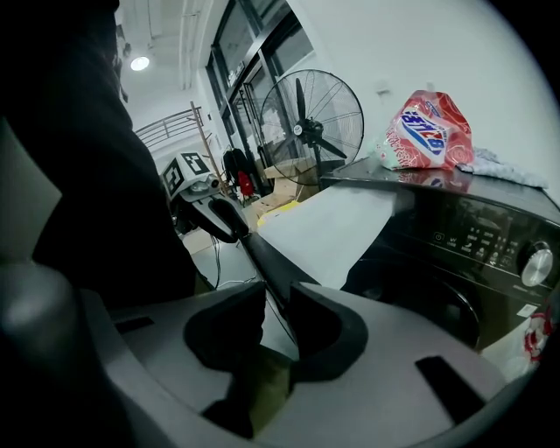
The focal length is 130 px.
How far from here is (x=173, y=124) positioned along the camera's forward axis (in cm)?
297.8

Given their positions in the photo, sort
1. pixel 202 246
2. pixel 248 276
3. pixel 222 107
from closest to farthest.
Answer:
1. pixel 248 276
2. pixel 202 246
3. pixel 222 107

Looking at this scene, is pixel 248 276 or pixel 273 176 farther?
pixel 273 176

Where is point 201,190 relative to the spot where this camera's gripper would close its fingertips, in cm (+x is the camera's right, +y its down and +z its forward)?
(-13.8, -10.6, 11.3)

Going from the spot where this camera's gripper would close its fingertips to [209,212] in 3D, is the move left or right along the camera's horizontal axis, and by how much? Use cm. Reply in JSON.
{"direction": "left", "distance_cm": 11.4}

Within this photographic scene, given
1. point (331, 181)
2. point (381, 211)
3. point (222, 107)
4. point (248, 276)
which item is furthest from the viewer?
point (222, 107)

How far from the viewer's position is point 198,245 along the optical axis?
2190mm

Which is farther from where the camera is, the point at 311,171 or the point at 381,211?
the point at 311,171

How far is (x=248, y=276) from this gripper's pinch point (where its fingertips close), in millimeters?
1349

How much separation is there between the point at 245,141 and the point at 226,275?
2.841m

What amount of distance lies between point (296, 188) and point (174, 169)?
1247 mm

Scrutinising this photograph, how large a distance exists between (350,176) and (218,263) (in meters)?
1.781

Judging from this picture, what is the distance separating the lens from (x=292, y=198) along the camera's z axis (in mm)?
1387

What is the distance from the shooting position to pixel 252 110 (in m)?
1.955

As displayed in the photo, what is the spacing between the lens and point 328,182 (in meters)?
0.344

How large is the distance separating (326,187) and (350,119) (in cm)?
58.4

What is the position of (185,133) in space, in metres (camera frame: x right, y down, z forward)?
(-3.084, -2.775, 3.255)

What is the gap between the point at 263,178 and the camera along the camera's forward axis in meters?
2.921

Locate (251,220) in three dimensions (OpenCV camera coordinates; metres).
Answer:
(-0.538, 0.017, 2.414)

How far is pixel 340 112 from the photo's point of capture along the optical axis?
60.1 cm

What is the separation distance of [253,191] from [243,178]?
0.401 meters

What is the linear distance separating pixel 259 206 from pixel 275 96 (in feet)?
5.166

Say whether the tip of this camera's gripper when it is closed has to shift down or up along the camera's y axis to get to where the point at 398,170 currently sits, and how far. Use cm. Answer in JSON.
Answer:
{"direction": "up", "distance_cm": 16.5}

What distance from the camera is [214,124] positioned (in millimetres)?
3019

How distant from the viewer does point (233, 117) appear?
2.520 meters

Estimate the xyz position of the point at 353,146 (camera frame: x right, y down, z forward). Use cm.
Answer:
(42.7, -42.3, 65.1)

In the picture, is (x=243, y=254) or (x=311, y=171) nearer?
(x=311, y=171)
